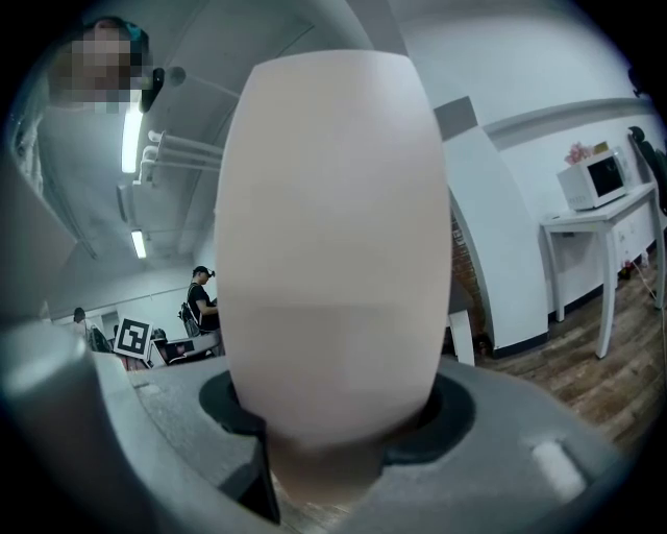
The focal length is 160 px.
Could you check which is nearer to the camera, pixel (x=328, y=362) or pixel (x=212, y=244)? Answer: pixel (x=328, y=362)
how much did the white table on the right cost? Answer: i can't tell what the table cost from a photo.
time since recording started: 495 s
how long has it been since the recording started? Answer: it's been 495 s since the recording started.
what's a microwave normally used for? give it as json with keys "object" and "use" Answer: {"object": "microwave", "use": "heating up food and drinks"}
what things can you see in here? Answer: there's a big pale rounded object up close in a grey and black gripper, a white microwave on a white table, some people, a black and white marker, pipes, ceiling lights and a wood-look floor.
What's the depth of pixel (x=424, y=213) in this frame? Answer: about 0.048 m
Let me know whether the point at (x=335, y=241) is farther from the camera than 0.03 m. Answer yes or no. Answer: yes
